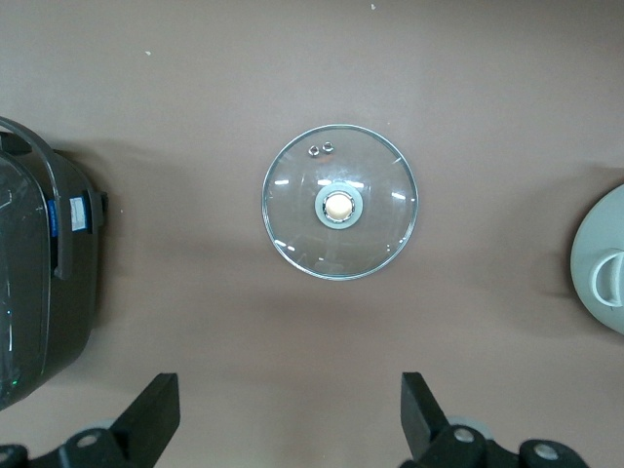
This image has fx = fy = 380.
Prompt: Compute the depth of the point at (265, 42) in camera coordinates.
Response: 21.9 in

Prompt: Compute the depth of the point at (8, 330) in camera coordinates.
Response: 18.2 in

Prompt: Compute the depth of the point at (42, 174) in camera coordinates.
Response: 18.7 in

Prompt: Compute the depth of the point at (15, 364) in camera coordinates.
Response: 18.8 in

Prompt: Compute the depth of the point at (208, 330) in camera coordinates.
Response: 24.8 in

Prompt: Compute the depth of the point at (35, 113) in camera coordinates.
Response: 23.0 in

